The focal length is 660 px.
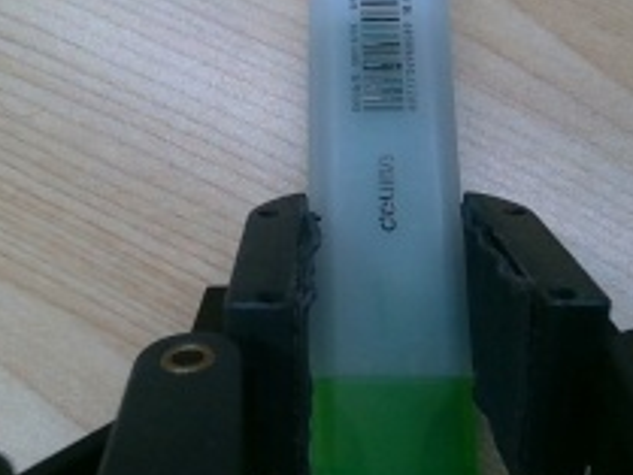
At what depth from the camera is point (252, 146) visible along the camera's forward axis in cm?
12.3

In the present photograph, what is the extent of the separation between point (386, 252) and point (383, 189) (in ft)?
0.034

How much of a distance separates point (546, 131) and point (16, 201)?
0.099m

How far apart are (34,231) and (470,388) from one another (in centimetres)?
8.2

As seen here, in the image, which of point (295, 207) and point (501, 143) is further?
point (501, 143)

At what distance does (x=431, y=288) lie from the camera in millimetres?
92

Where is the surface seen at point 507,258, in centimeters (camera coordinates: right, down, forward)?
(2.2, 0.2, 7.7)

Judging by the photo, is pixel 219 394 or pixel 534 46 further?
pixel 534 46

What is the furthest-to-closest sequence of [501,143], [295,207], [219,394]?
[501,143] > [295,207] > [219,394]

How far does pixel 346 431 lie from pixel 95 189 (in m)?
0.069

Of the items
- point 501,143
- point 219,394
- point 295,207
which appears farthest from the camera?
point 501,143

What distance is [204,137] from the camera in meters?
0.123

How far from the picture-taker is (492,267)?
0.078 m

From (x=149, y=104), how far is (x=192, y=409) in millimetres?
79

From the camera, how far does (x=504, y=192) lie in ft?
0.393

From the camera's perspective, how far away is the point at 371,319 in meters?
0.097

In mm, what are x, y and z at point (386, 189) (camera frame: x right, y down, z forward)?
(11, -8, 103)

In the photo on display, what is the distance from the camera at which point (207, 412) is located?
6.0cm

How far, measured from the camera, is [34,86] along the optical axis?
127 millimetres

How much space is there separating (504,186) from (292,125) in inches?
1.61

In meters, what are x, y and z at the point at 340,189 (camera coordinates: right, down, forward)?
(0.004, -0.008, 0.104)

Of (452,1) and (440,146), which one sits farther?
(452,1)

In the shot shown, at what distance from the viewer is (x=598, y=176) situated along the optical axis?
0.120 metres
